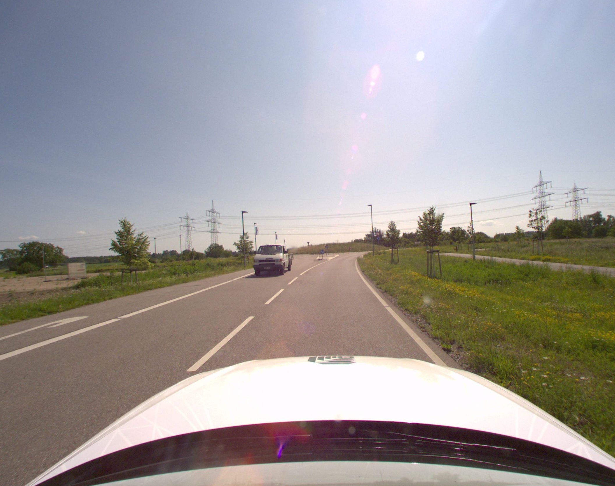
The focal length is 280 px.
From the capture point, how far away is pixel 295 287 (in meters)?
11.4

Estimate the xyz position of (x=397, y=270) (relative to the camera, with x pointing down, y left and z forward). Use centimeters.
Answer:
(150, -510, 1549)

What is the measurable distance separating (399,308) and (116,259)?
14806mm

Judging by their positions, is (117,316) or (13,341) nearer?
(13,341)

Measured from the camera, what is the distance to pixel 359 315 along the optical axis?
630 cm

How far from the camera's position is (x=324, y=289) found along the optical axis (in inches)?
419

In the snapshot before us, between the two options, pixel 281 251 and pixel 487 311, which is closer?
pixel 487 311

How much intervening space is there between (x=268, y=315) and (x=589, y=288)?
1155 cm

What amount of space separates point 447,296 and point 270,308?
15.7 ft

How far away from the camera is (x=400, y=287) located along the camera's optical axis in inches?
352

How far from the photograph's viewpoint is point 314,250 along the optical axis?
59.5 meters

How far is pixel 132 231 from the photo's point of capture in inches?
648

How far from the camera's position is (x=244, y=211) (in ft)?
87.0

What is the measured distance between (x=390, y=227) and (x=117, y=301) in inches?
1016

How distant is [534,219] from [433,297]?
82.7 ft

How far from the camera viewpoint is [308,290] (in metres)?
10.5

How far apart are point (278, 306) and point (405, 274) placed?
8.15 m

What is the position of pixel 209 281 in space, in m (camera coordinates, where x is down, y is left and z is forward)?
(2.06, 5.28, 15.91)

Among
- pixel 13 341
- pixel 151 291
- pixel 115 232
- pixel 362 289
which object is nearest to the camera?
pixel 13 341

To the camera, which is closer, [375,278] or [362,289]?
[362,289]

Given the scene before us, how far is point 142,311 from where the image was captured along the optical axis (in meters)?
7.90

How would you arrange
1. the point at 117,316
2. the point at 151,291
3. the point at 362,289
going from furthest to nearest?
1. the point at 151,291
2. the point at 362,289
3. the point at 117,316

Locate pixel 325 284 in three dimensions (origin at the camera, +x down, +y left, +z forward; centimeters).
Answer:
(173, -80, 1177)
